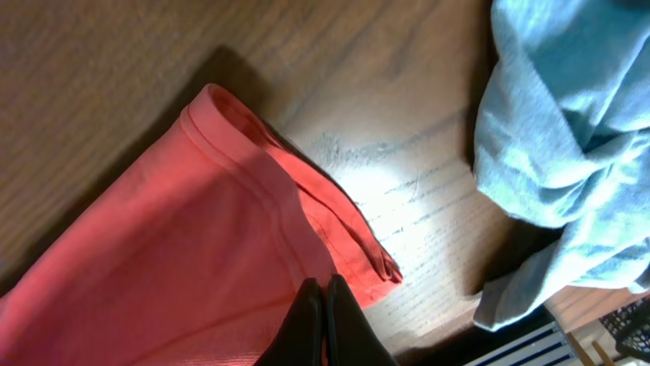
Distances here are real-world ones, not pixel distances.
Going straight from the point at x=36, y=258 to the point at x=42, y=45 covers 13 centimeters.
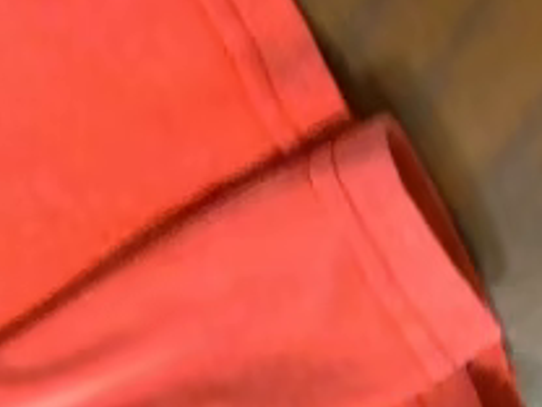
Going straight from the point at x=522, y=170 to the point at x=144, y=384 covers 10 centimeters.
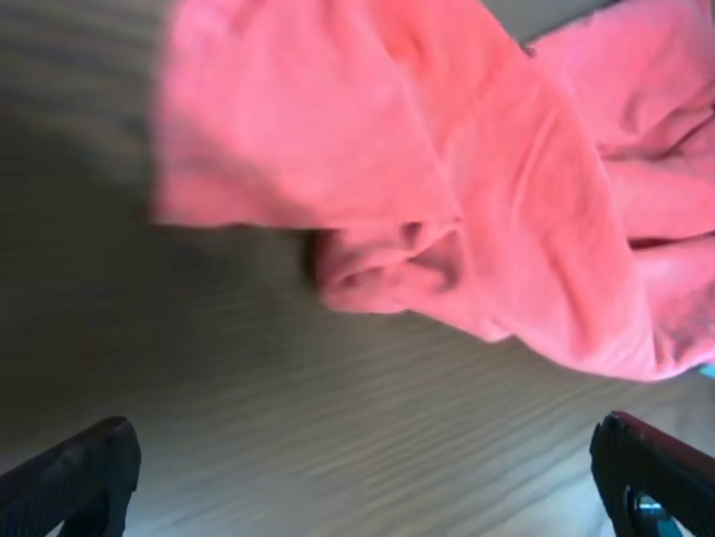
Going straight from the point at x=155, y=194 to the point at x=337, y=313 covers 7 centimeters.
